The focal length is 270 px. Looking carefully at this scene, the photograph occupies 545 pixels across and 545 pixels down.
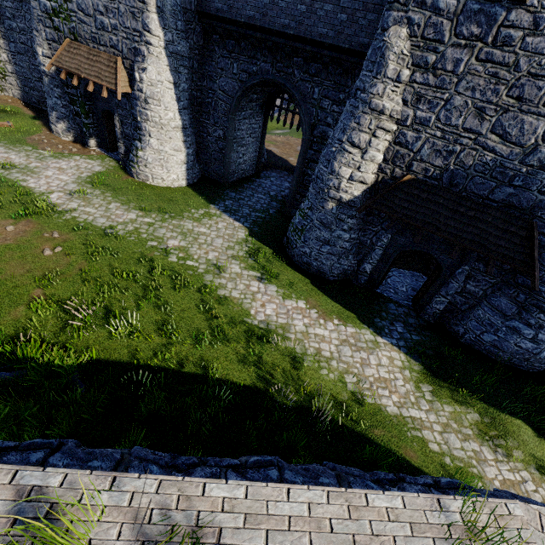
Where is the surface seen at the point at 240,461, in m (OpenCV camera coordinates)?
(-0.45, 2.64, 3.80)

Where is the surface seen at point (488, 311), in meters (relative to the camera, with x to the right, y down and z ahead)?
(8.40, 1.51, 10.61)

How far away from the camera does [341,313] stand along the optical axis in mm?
11414

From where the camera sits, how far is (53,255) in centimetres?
1061

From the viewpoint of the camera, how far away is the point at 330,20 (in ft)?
37.2

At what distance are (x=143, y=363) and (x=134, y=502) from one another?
655 centimetres

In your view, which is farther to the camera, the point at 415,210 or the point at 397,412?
the point at 415,210

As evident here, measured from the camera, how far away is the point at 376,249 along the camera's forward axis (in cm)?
1191

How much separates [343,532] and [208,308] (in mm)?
8472

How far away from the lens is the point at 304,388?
27.2 feet

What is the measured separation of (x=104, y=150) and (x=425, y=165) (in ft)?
65.8

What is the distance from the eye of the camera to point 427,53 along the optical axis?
8344mm

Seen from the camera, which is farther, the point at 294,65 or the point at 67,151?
the point at 67,151

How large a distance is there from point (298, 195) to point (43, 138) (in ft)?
57.9

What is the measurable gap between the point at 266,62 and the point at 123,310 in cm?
1361

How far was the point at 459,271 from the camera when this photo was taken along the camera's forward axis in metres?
10.7

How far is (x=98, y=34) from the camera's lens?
46.4ft

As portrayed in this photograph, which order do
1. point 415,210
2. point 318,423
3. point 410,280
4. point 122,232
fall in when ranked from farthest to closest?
point 410,280
point 122,232
point 415,210
point 318,423

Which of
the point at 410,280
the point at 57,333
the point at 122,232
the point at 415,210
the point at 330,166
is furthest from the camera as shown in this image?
the point at 410,280

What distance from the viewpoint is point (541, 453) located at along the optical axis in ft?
26.8

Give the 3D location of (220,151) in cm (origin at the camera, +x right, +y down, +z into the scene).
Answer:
(-340, -788, 1769)

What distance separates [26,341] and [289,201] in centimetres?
1352

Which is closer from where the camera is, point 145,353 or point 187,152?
point 145,353
